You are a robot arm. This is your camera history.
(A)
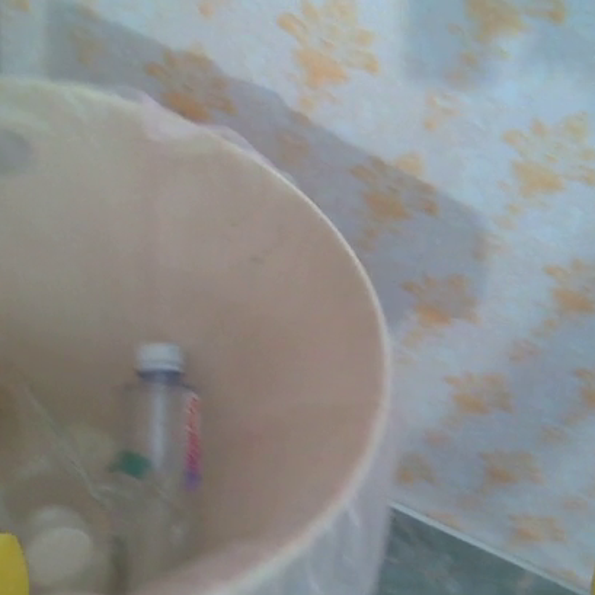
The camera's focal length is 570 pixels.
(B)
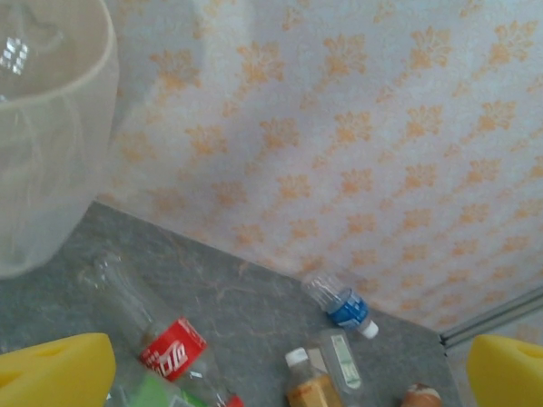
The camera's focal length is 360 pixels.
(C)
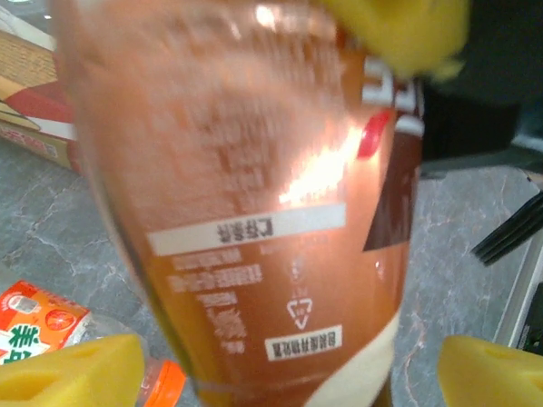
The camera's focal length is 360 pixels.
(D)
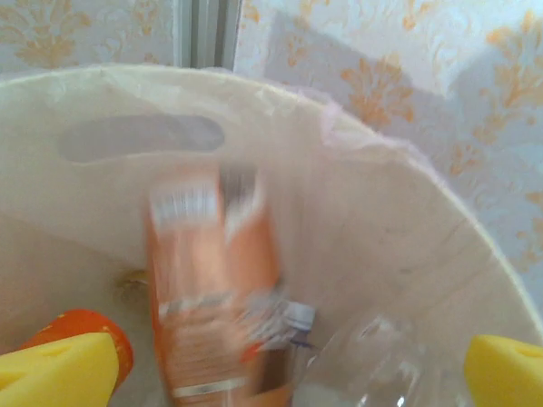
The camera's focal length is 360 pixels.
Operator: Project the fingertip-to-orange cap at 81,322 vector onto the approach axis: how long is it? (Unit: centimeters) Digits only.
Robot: 9.0
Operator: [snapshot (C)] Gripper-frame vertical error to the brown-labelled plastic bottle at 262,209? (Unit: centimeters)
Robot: up 5.3
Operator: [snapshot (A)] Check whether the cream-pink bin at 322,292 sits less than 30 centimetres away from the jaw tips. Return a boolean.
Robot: true
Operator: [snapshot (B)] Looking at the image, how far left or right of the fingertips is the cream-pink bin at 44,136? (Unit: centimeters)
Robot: left 11.4
